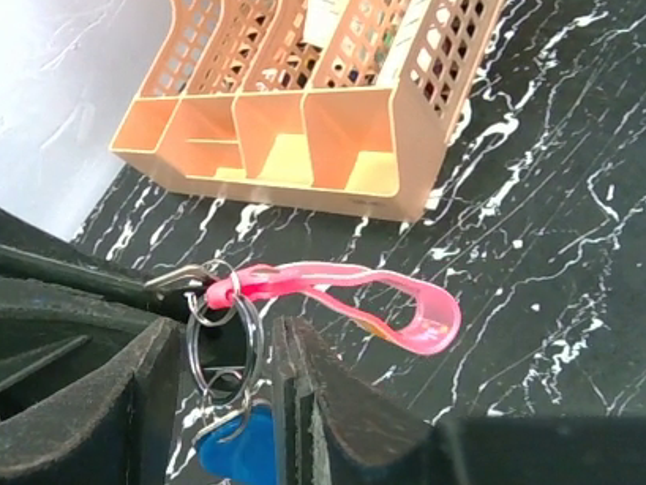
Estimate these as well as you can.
How far back from the spot at (41, 409) is the spot at (403, 201) along the optical axis? 38.8 cm.
Checking: how far is the spot at (144, 373) from the spot at (251, 95)? The distance is about 45.6 cm.
Depth estimate for the spot at (210, 29), please. Around 70.0 cm.
which one is more distant the spot at (144, 373) or the spot at (251, 95) The spot at (251, 95) is deeper.
If I'm looking through this camera, how far away is the spot at (544, 135)? Around 46.7 cm.
distance from camera to the spot at (381, 383)? Approximately 44.5 cm.
What's the 3D distance the spot at (381, 383) to the spot at (41, 409)? 37.8 cm
